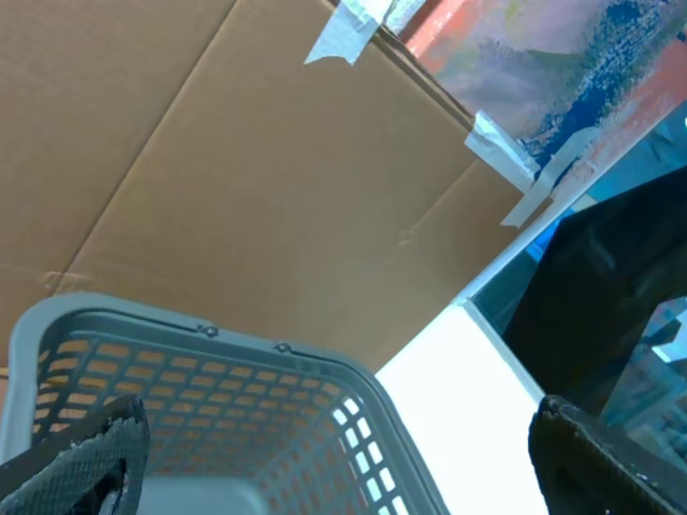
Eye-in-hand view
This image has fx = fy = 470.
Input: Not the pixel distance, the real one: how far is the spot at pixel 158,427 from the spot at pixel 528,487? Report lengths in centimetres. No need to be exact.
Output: 54 cm
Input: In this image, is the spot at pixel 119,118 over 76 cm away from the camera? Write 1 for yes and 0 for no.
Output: 0
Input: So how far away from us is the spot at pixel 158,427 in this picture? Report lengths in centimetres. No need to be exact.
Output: 52 cm
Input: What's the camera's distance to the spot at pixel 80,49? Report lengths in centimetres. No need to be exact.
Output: 38 cm
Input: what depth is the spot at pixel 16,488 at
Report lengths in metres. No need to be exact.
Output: 0.06 m
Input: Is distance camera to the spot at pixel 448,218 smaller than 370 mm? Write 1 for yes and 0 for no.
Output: 0
